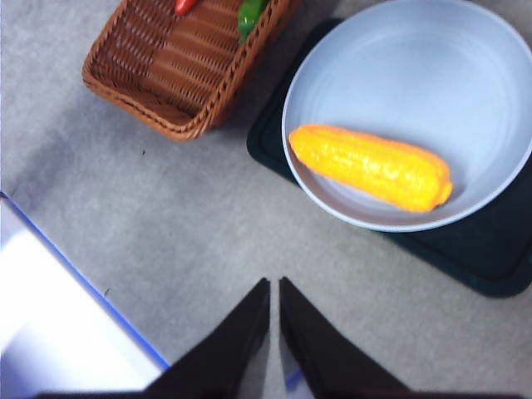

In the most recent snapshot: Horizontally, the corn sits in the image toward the right.
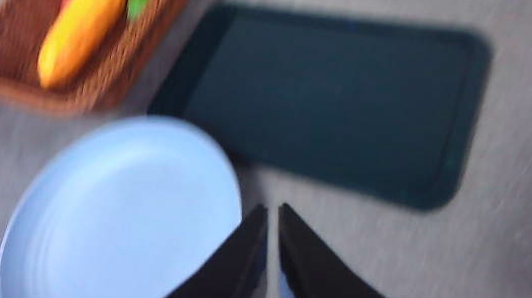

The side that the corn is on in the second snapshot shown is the left.
